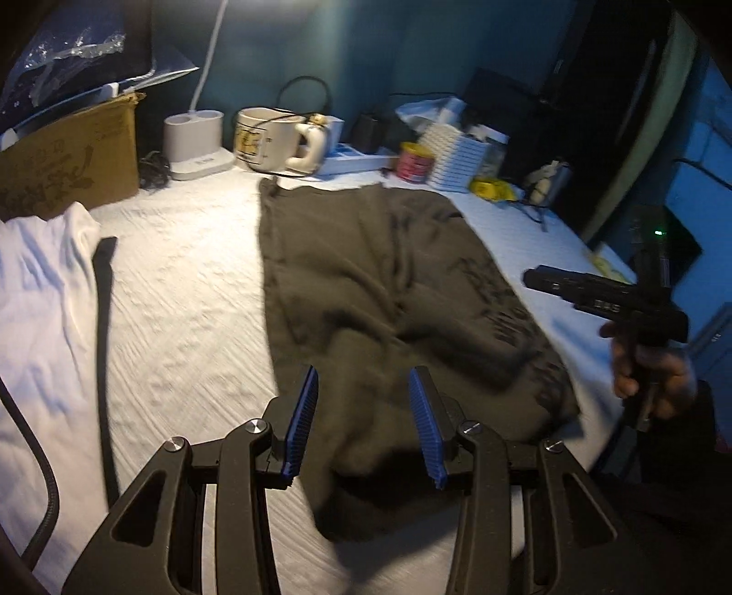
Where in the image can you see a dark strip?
[105, 343]

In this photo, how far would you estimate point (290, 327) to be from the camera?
0.636 feet

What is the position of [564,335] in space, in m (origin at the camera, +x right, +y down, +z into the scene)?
(0.269, 0.043, 0.304)

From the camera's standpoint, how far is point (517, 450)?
0.221 ft

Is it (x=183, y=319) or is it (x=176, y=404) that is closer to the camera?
(x=176, y=404)

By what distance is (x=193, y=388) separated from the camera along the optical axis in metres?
0.148

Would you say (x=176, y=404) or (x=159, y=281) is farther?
(x=159, y=281)

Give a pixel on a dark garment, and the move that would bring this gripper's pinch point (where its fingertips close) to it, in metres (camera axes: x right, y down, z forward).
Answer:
[389, 293], offset (0.021, -0.043, 0.087)

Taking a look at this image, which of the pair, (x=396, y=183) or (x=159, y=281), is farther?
(x=396, y=183)

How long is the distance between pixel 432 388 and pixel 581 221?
3.639 feet

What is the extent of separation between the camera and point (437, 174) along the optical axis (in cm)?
45.5

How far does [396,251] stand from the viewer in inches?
9.79

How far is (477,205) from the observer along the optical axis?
486mm

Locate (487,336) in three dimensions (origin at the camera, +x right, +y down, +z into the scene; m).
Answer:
(0.096, 0.025, 0.202)

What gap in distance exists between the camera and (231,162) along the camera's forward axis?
33.0cm

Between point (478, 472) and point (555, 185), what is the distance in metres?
0.731

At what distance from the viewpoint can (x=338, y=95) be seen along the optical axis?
1.132ft

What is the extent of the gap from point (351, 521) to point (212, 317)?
165 millimetres

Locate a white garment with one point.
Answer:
(41, 274)

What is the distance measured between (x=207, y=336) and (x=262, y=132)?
281 mm
